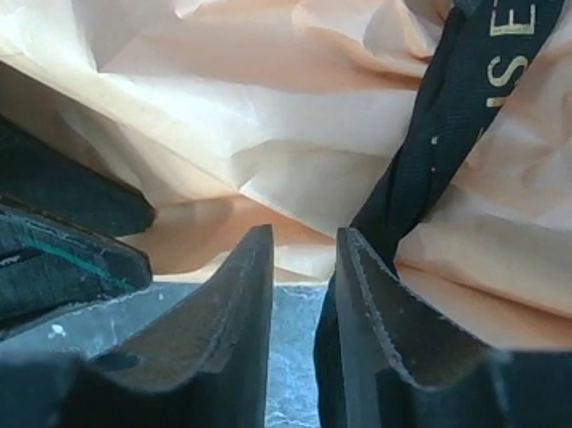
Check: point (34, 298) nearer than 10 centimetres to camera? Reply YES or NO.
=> NO
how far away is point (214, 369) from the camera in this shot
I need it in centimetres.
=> about 8.0 centimetres
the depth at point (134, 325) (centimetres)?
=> about 27.1 centimetres
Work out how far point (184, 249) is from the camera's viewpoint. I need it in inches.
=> about 9.5 inches
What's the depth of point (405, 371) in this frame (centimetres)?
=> about 7.1 centimetres
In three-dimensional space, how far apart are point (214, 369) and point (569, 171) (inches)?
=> about 4.5 inches
